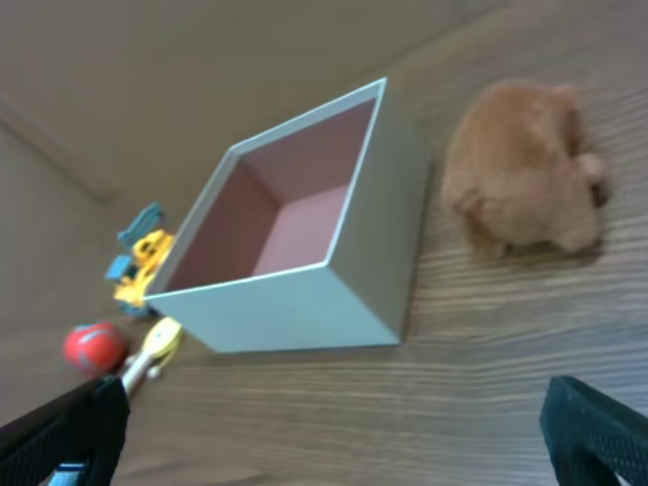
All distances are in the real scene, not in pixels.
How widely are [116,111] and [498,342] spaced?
0.81m

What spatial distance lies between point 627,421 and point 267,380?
29.6 centimetres

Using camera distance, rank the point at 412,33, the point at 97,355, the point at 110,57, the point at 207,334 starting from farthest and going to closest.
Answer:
the point at 110,57
the point at 412,33
the point at 97,355
the point at 207,334

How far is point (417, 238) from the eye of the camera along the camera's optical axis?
339 mm

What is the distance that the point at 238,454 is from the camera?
0.31m

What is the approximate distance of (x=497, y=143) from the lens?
0.25m

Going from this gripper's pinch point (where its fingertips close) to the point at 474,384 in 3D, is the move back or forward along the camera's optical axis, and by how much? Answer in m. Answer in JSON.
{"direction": "forward", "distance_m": 0.150}

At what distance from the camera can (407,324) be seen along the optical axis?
0.30 meters

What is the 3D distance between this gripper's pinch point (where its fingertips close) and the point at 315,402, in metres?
0.22

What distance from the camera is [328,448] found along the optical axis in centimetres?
27.1

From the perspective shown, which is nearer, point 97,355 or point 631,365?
point 631,365

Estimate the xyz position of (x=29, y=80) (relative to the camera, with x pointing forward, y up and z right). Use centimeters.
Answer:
(81.2, 30.2, -54.8)

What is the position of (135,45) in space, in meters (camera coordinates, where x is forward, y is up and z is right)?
(0.694, 0.315, -0.299)

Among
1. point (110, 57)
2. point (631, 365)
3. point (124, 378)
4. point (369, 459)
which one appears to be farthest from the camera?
point (110, 57)

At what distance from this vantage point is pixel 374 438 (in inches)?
10.17

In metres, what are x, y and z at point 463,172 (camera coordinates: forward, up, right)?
(0.261, 0.043, 0.084)

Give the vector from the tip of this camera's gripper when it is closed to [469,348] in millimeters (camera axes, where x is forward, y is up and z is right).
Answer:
(165, -29, 86)

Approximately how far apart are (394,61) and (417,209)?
1.080 feet

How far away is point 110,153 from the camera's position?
92.4 cm

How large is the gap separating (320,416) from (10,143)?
3.210 ft

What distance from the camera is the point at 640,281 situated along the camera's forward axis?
228mm

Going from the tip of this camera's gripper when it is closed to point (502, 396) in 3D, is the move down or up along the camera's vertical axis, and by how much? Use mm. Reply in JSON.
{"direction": "down", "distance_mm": 47}

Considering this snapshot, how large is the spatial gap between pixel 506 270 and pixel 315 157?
228mm

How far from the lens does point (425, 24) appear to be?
56.7cm

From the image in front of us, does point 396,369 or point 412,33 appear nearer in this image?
point 396,369

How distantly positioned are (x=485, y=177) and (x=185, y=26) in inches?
22.50

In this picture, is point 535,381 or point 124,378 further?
point 124,378
